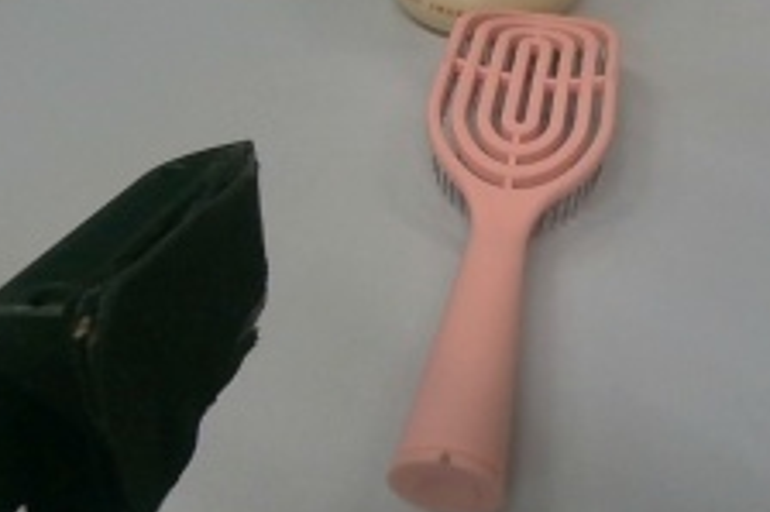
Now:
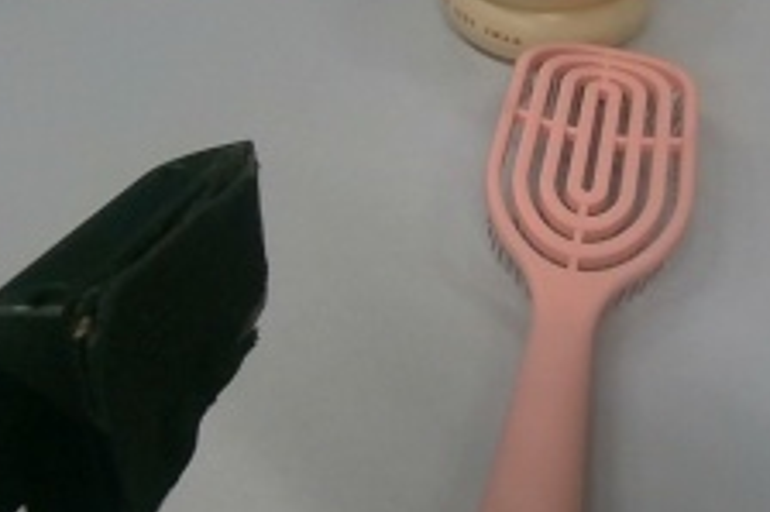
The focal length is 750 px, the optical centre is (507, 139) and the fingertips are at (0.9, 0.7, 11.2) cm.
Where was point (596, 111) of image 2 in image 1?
[528, 60]
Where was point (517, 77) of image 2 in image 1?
[455, 34]
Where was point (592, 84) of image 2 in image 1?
[525, 39]
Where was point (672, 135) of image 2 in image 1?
[596, 75]
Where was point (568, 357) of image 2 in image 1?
[502, 260]
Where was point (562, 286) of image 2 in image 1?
[497, 202]
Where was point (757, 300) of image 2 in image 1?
[682, 218]
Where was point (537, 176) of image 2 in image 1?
[474, 113]
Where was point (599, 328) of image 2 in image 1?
[532, 239]
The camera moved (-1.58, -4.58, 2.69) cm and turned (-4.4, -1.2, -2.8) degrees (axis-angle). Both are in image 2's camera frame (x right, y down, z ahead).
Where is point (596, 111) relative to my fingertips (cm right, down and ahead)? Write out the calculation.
Same point in image 1: (528, 60)
Lens distortion: small
Corrected for the turn = (528, 60) rotated by (4.4, 1.2, 2.8) degrees = (549, 3)
Parallax in y = 3 - 111 = -108 px
Pixels from centre = 3 - 139 = -136 px
Depth = (focal length * move down - pixels from centre * move ahead) / parallax = (750 * (-4.58) - (-136) * 2.69) / (-108) = (-3435 - (-365.84)) / (-108) = -3069.16 / (-108) = 28.4 cm
Right of the camera = (x - centre x) * depth / focal length = (596 - 507) * 28.4 / 750 = 3.4 cm
Down from the camera = (y - centre y) * depth / focal length = (111 - 139) * 28.4 / 750 = -1.1 cm
Offset = (right, down, depth) - fingertips = (3.4, -1.1, 28.4) - (0.9, 0.7, 11.2) = (2.5, -1.8, 17.2) cm
Would closing now pinch that exact spot? no
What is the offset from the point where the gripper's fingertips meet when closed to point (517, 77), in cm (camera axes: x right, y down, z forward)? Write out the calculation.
Same point in image 1: (455, 34)
Lens distortion: small
Corrected for the turn = (455, 34) rotated by (4.4, 1.2, 2.8) degrees = (477, -27)
Parallax in y = -27 - 77 = -104 px
Pixels from centre = -27 - 139 = -166 px
Depth = (focal length * move down - pixels from centre * move ahead) / parallax = (750 * (-4.58) - (-166) * 2.69) / (-104) = (-3435 - (-446.54)) / (-104) = -2988.46 / (-104) = 28.7 cm
Right of the camera = (x - centre x) * depth / focal length = (517 - 507) * 28.7 / 750 = 0.4 cm
Down from the camera = (y - centre y) * depth / focal length = (77 - 139) * 28.7 / 750 = -2.4 cm
Offset = (right, down, depth) - fingertips = (0.4, -2.4, 28.7) - (0.9, 0.7, 11.2) = (-0.5, -3.1, 17.5) cm
Would closing now pinch that exact spot? no
